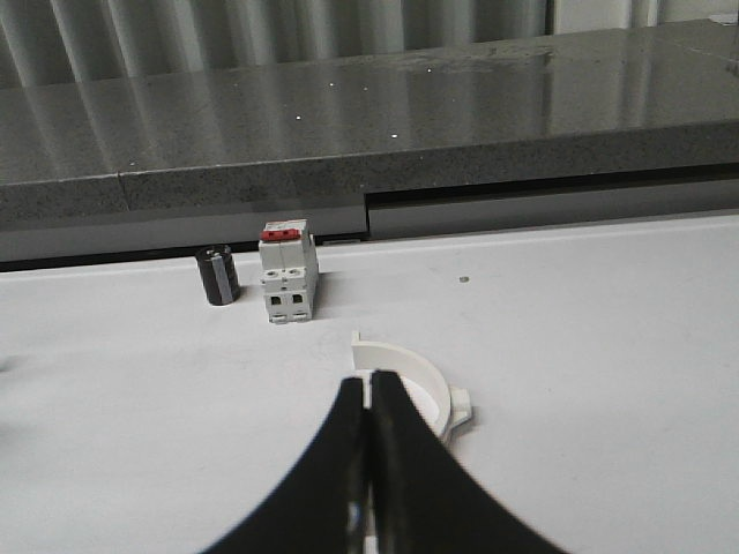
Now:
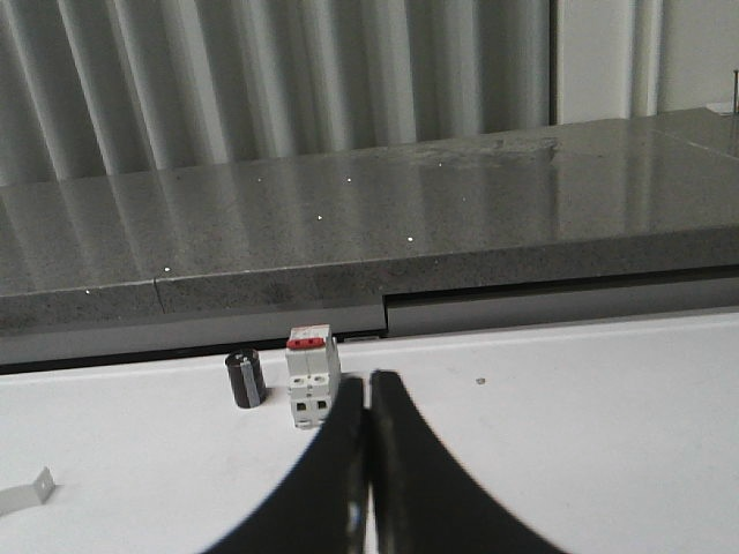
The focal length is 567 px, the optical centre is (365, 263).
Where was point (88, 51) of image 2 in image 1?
out of view
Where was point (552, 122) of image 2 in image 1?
[548, 33]
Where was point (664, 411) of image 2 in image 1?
[652, 305]
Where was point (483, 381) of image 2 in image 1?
[466, 279]
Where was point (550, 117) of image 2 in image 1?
[546, 28]
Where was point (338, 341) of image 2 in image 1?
[317, 242]
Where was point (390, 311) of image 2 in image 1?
[372, 213]
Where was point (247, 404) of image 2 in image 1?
[219, 301]
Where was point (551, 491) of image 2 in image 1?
[532, 378]
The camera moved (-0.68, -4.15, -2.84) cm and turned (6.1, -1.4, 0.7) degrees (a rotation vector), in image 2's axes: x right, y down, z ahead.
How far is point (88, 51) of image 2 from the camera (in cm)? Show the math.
In image 1: out of view, so can't triangulate
Depth by eye ≈ 108.6 cm
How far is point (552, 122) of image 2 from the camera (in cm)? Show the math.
In image 1: (548, 33)
Lens distortion: small
Without the rotation = (548, 33) rotated by (-6.1, 1.4, -0.7) degrees = (554, 97)
Disparity in y = 97 − 122 = -25 px
Pixels from centre = 97 − 263 = -166 px
Depth = (focal length × move down − pixels from centre × move ahead) ÷ disparity = (567 × (-4.15) − (-166) × (-2.84)) ÷ (-25) = (-2353.05 − 471.44) ÷ (-25) = -2824.49 ÷ (-25) = 113.0 cm
